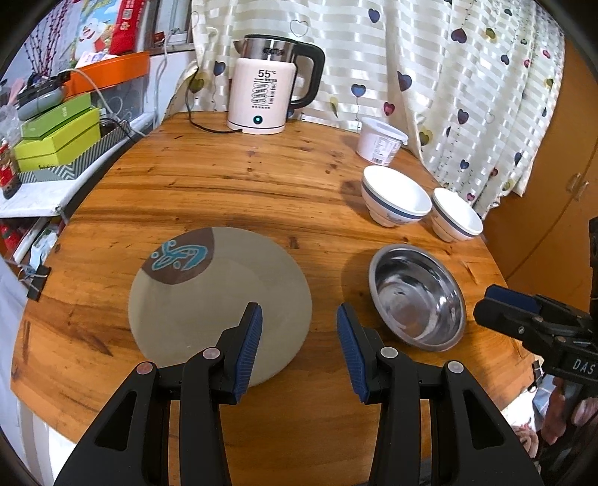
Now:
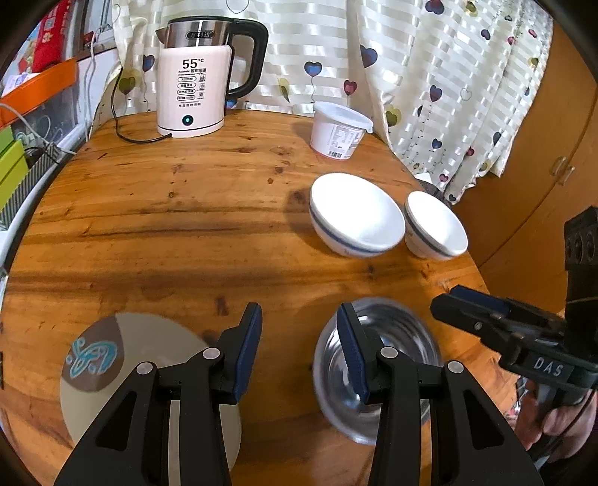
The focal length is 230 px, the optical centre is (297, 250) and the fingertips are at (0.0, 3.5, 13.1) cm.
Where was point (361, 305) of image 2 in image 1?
[401, 247]
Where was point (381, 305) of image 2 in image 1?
[415, 251]
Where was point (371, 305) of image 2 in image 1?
[408, 250]
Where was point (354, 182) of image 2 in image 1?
[394, 173]
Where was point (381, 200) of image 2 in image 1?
[414, 188]
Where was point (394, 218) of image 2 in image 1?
[424, 200]
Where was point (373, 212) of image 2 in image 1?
[408, 197]
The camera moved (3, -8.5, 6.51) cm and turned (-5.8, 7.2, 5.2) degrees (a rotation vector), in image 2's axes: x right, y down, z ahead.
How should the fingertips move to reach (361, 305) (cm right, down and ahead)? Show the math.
In image 1: (401, 247)
Lens distortion: small
Corrected for the turn = (401, 247) rotated by (5.8, -7.2, -5.2) degrees = (367, 216)
Shift in y = 216 − 305 = -89 px
Pixels from centre = 216 − 250 = -34 px
Depth = (focal length × move down − pixels from centre × move ahead) ÷ shift = (230 × (-8.5) − (-34) × 6.51) ÷ (-89) = (-1955 − (-221.34)) ÷ (-89) = -1733.66 ÷ (-89) = 19.5 cm
Right of the camera ≈ 5.8 cm
Down from the camera ≈ 5.0 cm
From the fingertips = (right, down, depth) − fingertips = (5.8, 5.0, 19.5) − (0.0, 3.5, 13.1) = (5.8, 1.5, 6.4) cm
Between the fingers? no
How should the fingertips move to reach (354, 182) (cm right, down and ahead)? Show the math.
In image 1: (394, 173)
Lens distortion: too large to triangulate
Depth ≈ 26.5 cm
Right of the camera ≈ 6.9 cm
Down from the camera ≈ -8.3 cm
From the fingertips = (right, down, depth) − fingertips = (6.9, -8.3, 26.5) − (0.0, 3.5, 13.1) = (6.9, -11.8, 13.4) cm
Between the fingers? no
